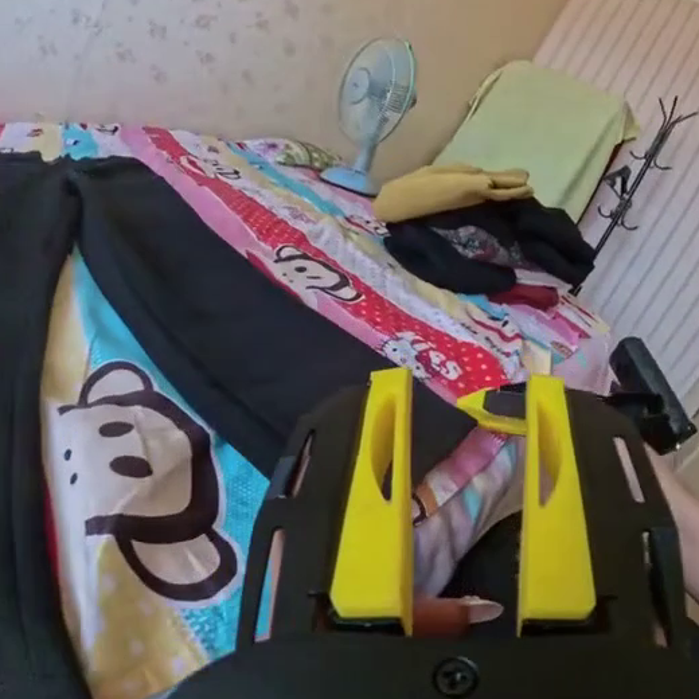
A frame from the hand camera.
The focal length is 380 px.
In terms of depth, which comes first from the camera: the spot at pixel column 523, row 127 or the small fan seen at column 377, row 88?
Answer:
The small fan seen at column 377, row 88
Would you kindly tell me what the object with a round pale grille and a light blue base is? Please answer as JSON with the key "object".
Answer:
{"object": "electric fan"}
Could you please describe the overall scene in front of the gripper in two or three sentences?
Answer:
The view shows a bedroom with a bed covered in a colourful cartoon-print spread, with a large black garment laid out across it. More clothes are piled towards the far side, near an appliance standing by the patterned wall. A dark stand with hooks is by the striped surface on the right.
What's the depth of the cartoon bedspread seen at column 145, row 476 in this frame?
Answer:
0.8 feet
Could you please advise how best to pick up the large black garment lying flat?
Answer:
Pinch an edge and lift gently.
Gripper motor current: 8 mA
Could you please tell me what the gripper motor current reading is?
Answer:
The gripper motor current is 8 mA.
